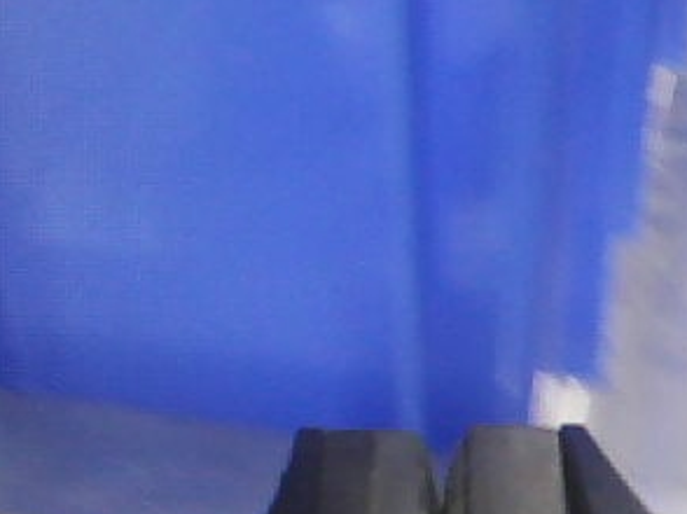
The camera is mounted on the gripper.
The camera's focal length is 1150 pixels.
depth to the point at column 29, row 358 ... 25.7 centimetres
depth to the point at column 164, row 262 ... 23.2 centimetres
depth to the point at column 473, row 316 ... 21.2 centimetres
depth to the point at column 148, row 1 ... 20.5 centimetres
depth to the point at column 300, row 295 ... 22.3 centimetres
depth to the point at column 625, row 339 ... 27.8 centimetres
